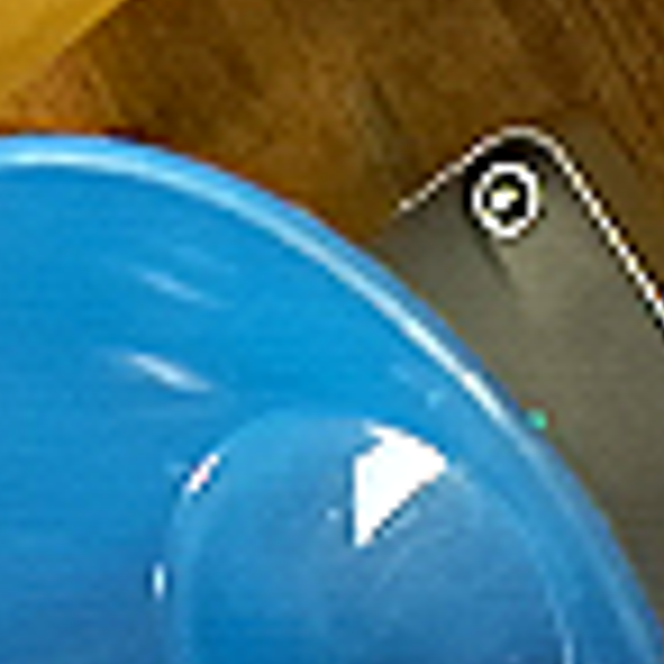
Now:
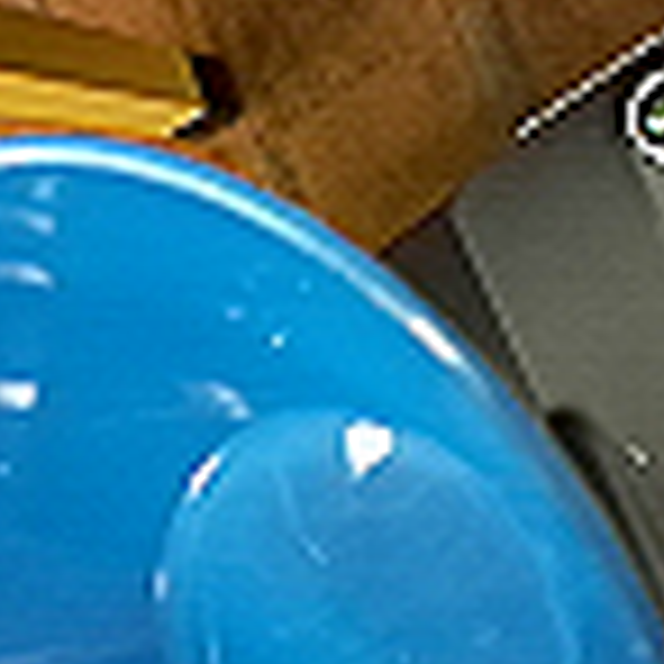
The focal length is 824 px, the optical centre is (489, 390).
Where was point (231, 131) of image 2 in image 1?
hidden
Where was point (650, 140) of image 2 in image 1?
[493, 218]
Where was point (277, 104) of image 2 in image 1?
hidden
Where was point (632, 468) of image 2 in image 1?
hidden
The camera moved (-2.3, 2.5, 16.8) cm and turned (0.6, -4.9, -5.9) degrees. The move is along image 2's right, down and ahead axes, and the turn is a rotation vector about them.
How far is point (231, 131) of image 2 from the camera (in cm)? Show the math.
Match in image 1: hidden, so can't triangulate
Depth by eye ≈ 104.3 cm
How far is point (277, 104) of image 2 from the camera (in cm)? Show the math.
Match in image 1: hidden, so can't triangulate
Depth by eye ≈ 100.1 cm
